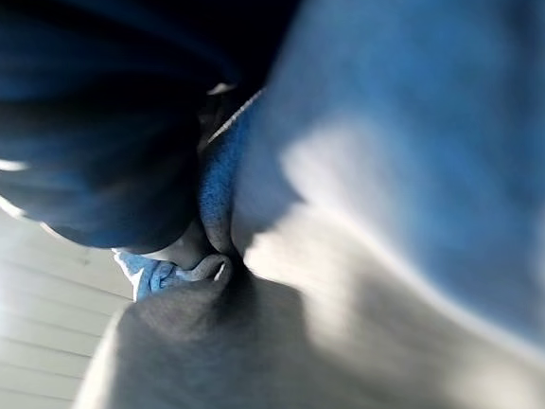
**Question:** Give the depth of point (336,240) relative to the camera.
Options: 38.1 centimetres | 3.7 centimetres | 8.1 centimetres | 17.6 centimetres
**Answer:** 8.1 centimetres

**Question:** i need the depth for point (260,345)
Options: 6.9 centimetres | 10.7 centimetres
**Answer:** 6.9 centimetres

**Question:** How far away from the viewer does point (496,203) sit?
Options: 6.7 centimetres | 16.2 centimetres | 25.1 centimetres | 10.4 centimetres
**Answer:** 6.7 centimetres

